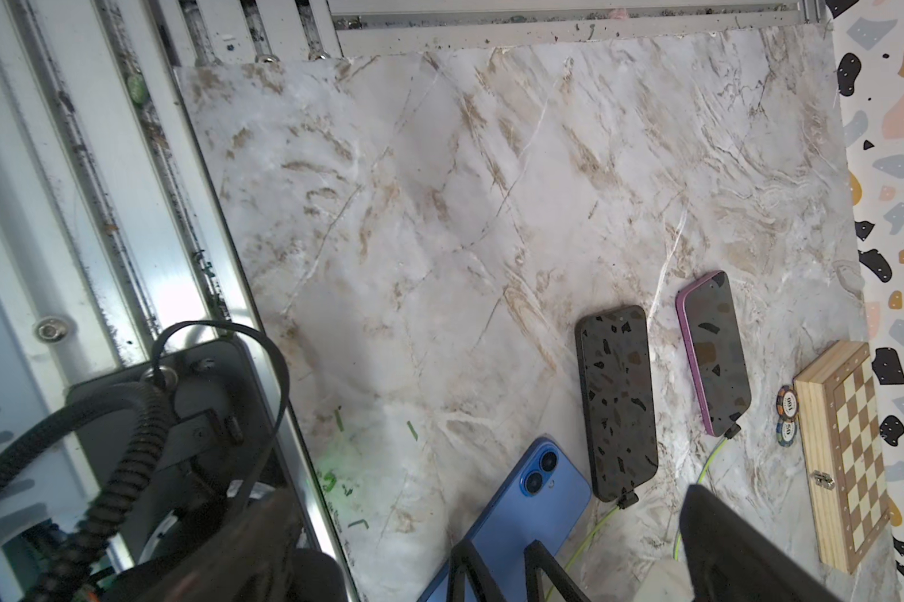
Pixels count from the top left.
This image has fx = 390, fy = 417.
the slim blue-edged smartphone at 538,504 L-R distance from jaws:
right 0.037 m
the pink-edged phone at 703,303 sideways distance from gripper:
right 0.203 m
remaining stroke from fingertips to the slim blue-edged smartphone at 538,504:
0.123 m
the pink-edged phone at 703,303 approach-axis distance ahead of gripper:
0.257 m
